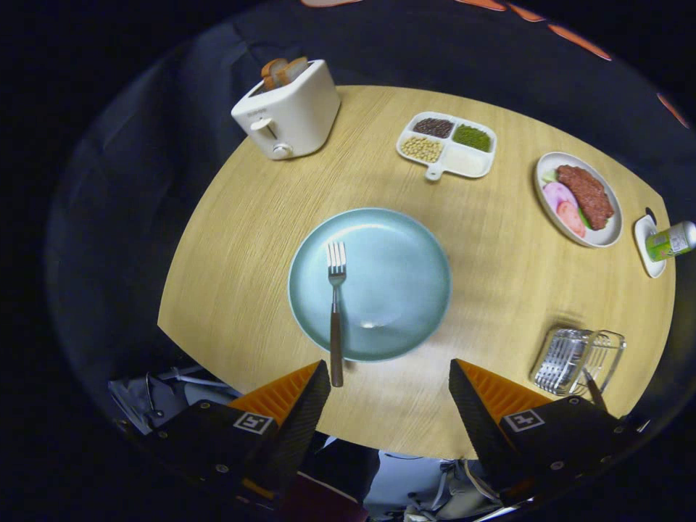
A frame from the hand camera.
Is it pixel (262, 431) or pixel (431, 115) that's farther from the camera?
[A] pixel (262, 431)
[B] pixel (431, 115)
B

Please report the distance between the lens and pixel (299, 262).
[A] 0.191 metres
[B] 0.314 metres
B

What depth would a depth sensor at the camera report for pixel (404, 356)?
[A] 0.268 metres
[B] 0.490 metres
A

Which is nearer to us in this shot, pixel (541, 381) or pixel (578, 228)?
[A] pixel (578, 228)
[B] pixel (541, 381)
B

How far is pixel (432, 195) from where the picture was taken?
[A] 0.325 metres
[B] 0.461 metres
A

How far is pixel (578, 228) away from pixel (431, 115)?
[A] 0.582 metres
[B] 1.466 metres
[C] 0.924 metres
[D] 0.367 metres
D

